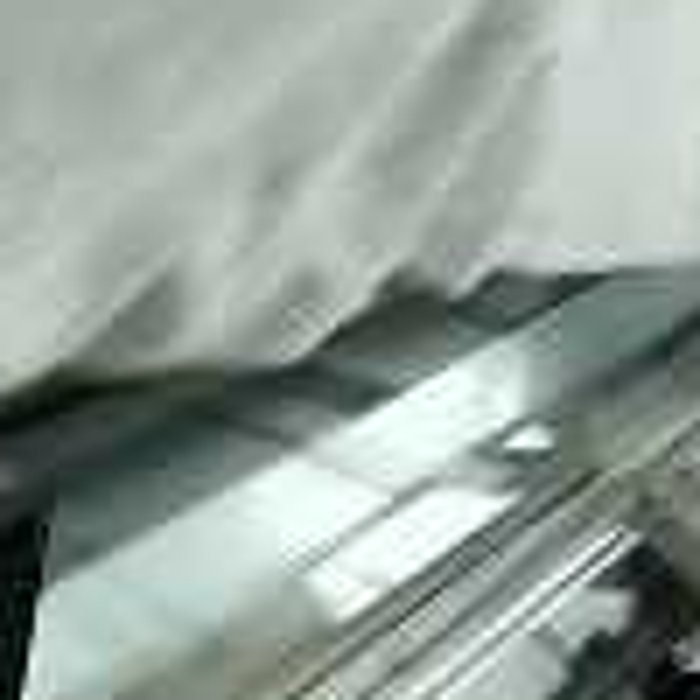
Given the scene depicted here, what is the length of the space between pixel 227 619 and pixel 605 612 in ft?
0.927

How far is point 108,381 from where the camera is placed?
33.6 centimetres

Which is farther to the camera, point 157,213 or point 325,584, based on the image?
point 325,584

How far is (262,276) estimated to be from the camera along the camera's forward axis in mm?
340

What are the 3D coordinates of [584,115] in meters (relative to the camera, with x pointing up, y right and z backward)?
(0.061, 0.061, -0.433)

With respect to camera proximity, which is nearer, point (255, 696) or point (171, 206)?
point (171, 206)

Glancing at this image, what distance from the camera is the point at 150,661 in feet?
1.229

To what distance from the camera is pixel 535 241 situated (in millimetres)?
443

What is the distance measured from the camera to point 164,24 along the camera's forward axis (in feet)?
0.906

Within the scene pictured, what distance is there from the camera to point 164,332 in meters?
0.323

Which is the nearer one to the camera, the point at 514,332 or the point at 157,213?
the point at 157,213

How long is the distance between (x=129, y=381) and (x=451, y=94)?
96 mm

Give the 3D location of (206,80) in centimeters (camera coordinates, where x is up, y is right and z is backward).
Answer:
(4.7, -2.5, -29.2)

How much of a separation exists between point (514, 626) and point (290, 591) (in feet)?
0.382

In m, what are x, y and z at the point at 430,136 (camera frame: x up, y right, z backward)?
(0.047, 0.018, -0.369)

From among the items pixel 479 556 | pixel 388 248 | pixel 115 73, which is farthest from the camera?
pixel 479 556

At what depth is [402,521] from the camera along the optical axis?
1.489 feet

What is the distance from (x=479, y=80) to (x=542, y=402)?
0.147 meters

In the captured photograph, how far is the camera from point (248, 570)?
1.291 ft

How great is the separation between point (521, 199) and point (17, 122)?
19.1cm

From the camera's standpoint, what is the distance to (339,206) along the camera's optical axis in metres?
0.351

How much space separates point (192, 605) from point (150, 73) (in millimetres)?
144

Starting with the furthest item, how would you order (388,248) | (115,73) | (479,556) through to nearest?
(479,556), (388,248), (115,73)
